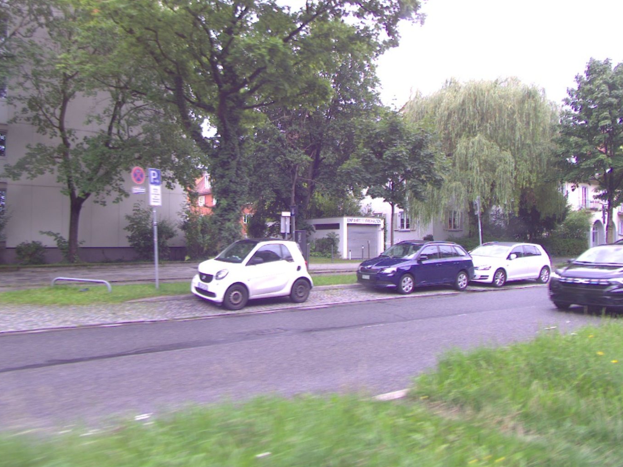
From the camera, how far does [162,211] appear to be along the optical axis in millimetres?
22360

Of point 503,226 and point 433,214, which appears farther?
point 503,226

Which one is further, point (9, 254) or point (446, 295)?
point (9, 254)

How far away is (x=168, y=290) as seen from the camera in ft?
36.8

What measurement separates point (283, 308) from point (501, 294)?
5936mm

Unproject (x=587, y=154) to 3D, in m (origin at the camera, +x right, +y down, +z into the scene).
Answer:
(16.80, -4.69, 29.33)

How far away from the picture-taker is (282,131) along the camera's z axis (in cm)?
2690

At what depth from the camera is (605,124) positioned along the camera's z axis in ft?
96.0

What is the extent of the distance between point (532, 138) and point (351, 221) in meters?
11.9

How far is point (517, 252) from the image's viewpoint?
16.6m

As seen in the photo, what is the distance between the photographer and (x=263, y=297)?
1120 centimetres

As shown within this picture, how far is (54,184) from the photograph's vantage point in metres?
19.4

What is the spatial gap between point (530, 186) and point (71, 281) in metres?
28.3

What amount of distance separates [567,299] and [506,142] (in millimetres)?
20760

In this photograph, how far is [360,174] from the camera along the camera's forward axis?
15926 millimetres

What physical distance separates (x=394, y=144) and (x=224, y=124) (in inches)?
246

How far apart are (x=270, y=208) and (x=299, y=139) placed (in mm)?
5734

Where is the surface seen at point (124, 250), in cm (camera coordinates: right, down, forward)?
(-918, 82, 2132)

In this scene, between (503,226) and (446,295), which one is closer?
(446,295)

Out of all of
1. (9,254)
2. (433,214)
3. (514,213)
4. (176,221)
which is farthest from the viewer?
(514,213)

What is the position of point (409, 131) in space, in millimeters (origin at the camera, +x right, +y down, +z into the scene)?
(3573, -3600, 16889)

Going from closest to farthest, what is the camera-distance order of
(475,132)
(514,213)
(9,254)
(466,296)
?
(466,296), (9,254), (475,132), (514,213)

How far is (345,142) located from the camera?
32414 millimetres
